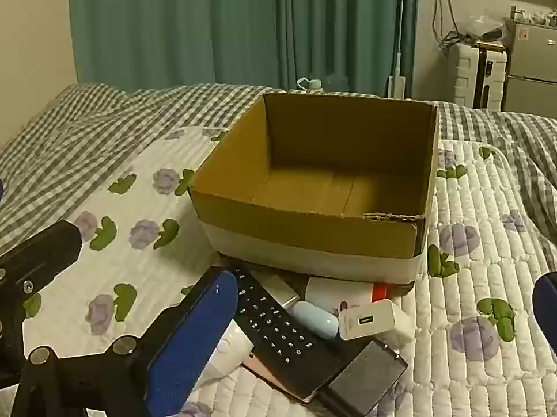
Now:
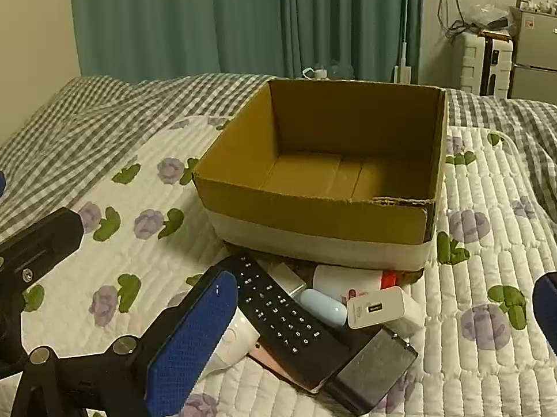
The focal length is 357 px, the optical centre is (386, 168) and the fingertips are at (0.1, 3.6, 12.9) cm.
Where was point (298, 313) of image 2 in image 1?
[291, 325]
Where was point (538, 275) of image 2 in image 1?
[528, 285]
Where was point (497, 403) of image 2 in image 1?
[486, 413]
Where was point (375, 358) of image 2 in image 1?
[366, 369]
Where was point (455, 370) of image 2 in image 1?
[445, 381]
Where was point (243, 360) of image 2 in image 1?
[238, 369]
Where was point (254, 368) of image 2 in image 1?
[248, 377]
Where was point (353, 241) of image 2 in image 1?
[345, 255]
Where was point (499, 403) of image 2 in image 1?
[487, 413]
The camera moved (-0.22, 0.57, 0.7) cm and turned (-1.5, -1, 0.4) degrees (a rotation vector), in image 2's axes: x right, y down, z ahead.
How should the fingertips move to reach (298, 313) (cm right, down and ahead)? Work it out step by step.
Match in image 1: (291, 325)
Lens distortion: too large to triangulate
Estimated depth ≈ 27.1 cm
Right of the camera ≈ -7.3 cm
Down from the camera ≈ 12.0 cm
Offset = (right, down, depth) - fingertips = (-7.3, 12.0, 27.1) - (0.1, 3.6, 12.9) = (-7.4, 8.4, 14.2) cm
If I closed now, would that point be between the fingertips? no
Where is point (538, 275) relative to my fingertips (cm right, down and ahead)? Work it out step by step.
Match in image 1: (528, 285)
Lens distortion: too large to triangulate
Estimated depth ≈ 30.7 cm
Right of the camera ≈ 14.5 cm
Down from the camera ≈ 10.2 cm
Offset = (right, down, depth) - fingertips = (14.5, 10.2, 30.7) - (0.1, 3.6, 12.9) = (14.4, 6.6, 17.8) cm
If I closed now, would that point be between the fingertips? no
